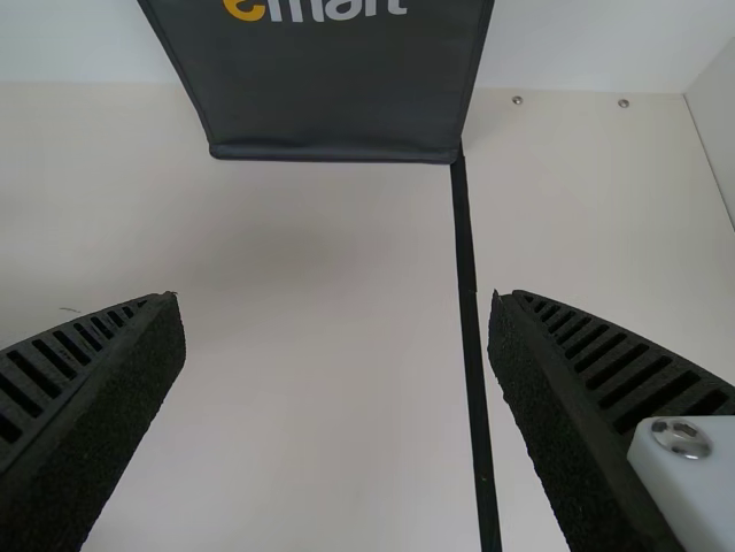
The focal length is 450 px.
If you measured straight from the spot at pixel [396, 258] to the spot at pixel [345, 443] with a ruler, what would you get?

Approx. 19.5cm.

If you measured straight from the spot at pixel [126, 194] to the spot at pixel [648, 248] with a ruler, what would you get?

Approx. 59.4cm.

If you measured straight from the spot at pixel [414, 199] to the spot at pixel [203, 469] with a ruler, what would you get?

Approx. 34.9cm.

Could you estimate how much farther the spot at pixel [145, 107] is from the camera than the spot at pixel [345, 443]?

Approx. 16.7cm.

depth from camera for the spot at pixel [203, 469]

Approx. 39.7cm.

